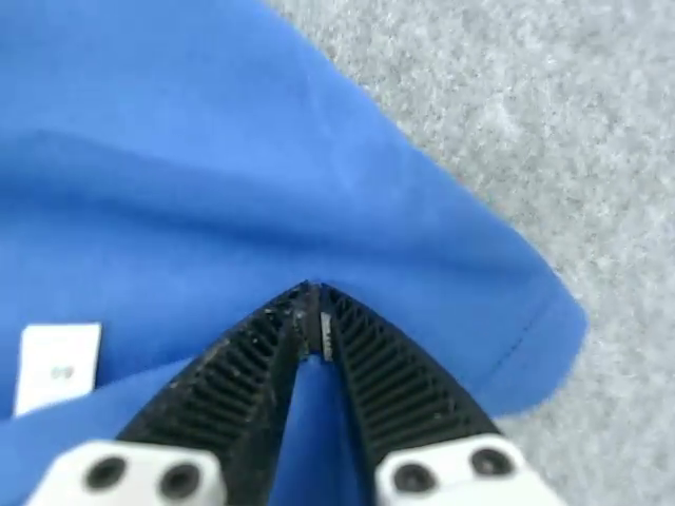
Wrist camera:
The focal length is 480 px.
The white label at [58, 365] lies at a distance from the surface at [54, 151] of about 52 millimeters.
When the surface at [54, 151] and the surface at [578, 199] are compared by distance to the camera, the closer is the surface at [54, 151].
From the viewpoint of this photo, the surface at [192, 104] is 121 millimeters away.
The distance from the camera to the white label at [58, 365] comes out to 117 millimeters.
